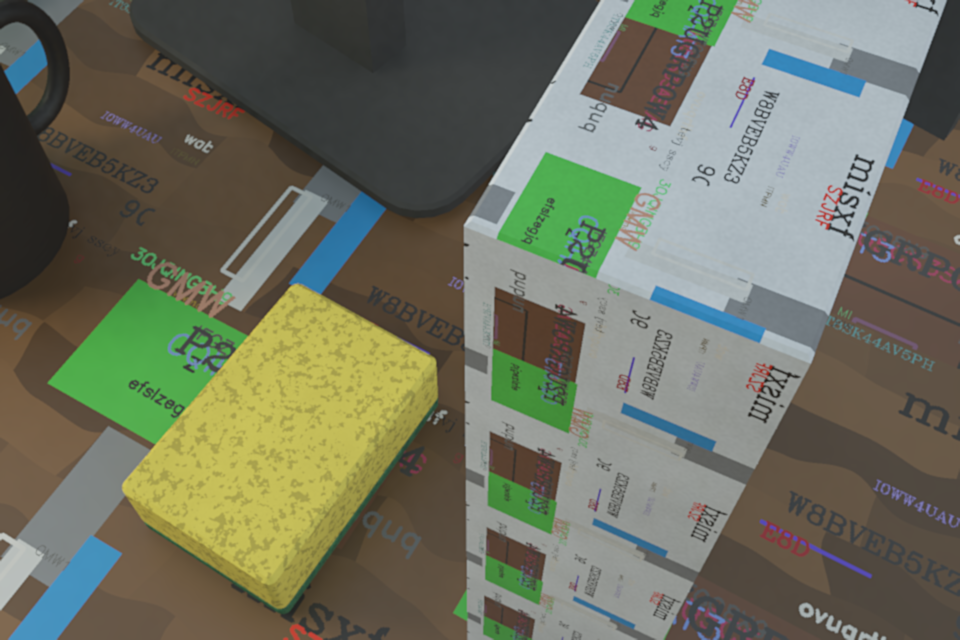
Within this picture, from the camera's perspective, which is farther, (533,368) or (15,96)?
(15,96)

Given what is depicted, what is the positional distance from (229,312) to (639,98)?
13.62 inches

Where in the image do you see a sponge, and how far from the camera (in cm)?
[286, 446], 41.6 cm

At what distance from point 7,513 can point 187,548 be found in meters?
0.079

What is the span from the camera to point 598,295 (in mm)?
162

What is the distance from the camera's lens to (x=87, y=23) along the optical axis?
1.919 feet

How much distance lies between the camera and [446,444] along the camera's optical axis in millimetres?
459

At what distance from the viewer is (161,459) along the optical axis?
0.413 meters

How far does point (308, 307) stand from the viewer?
17.67 inches

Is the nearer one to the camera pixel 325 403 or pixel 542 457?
pixel 542 457

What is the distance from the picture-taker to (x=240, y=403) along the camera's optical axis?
426 millimetres

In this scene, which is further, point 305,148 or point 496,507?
point 305,148

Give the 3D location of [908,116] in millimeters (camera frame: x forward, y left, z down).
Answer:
(386, -149, -71)

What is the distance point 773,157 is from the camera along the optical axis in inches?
6.67

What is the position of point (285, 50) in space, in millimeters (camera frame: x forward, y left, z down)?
(562, 99, -137)

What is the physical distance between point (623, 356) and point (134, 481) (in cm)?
28.5

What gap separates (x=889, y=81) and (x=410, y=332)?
32.7 cm

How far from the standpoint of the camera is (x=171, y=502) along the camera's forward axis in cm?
40.4
